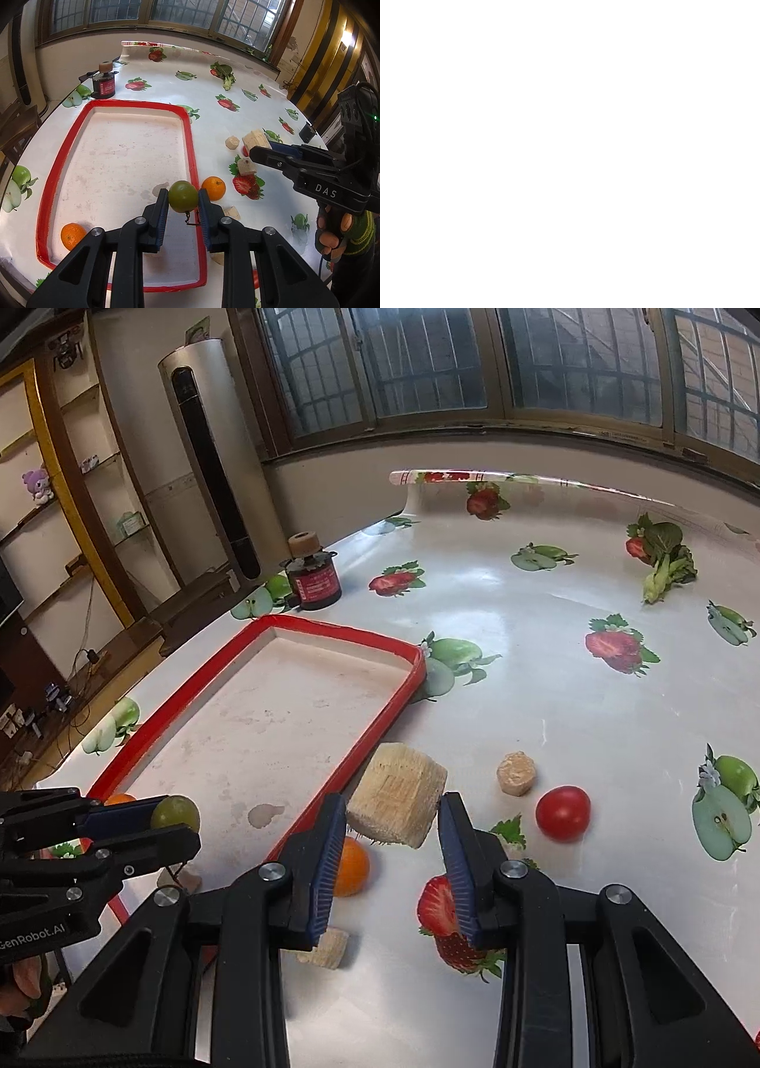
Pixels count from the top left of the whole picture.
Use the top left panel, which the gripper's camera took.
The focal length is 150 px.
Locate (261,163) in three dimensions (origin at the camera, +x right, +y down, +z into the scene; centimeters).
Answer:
(8.8, 0.9, 14.6)

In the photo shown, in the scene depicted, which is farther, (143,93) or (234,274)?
(143,93)

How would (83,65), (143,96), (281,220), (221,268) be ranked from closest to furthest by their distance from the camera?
(221,268) < (281,220) < (143,96) < (83,65)

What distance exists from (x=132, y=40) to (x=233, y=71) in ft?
3.390

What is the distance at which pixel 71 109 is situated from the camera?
25.0cm

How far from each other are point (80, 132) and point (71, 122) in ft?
0.179

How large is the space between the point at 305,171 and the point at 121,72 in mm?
531

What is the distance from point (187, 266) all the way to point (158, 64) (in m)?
0.624

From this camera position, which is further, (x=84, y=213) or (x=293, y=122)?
(x=293, y=122)

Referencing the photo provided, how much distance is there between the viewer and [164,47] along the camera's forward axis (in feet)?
1.566

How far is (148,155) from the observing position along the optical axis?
9.14 inches

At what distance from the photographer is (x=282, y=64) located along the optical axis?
1007mm

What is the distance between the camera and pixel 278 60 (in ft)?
3.223

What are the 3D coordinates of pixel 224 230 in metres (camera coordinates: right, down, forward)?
(0.025, 0.045, 0.076)

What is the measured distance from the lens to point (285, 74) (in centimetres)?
108.3

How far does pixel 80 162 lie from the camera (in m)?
0.193

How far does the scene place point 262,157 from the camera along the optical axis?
14.4 cm
